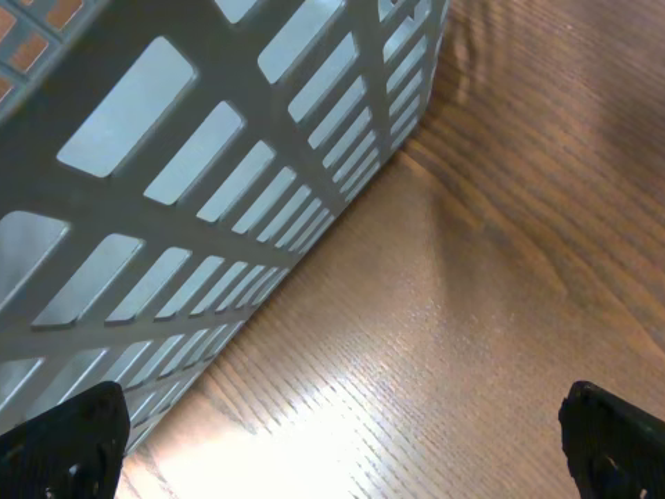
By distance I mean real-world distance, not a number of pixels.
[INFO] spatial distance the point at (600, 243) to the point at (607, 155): 52 mm
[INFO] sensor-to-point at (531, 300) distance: 254 mm
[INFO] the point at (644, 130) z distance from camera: 254 mm
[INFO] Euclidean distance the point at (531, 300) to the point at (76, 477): 234 mm
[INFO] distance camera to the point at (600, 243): 250 mm
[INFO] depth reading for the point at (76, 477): 86 mm
